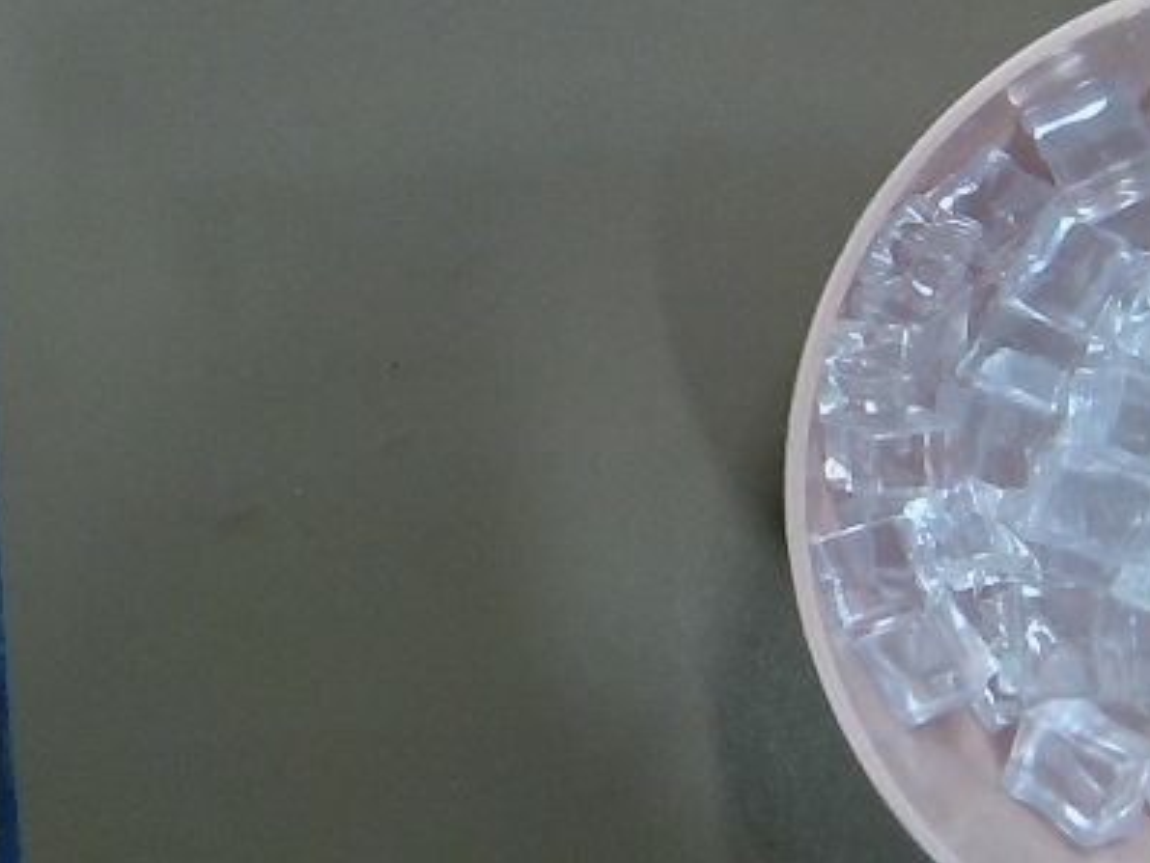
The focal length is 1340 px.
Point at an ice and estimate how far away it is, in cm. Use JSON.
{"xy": [1076, 765], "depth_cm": 29.8}
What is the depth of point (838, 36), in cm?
34.9
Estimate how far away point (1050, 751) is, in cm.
29.9
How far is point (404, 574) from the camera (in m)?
0.36
